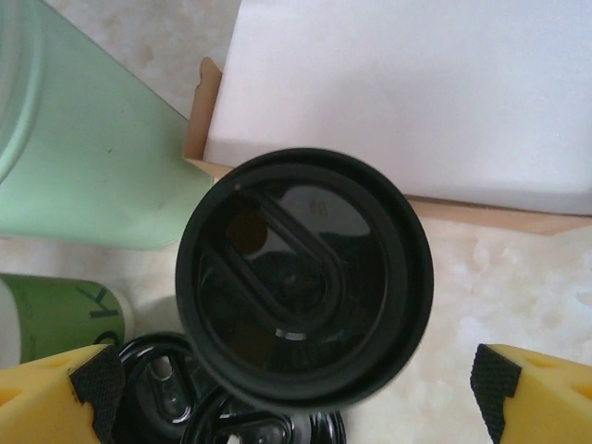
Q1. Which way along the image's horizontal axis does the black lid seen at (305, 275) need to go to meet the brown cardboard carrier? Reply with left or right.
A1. right

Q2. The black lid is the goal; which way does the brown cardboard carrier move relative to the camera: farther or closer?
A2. closer

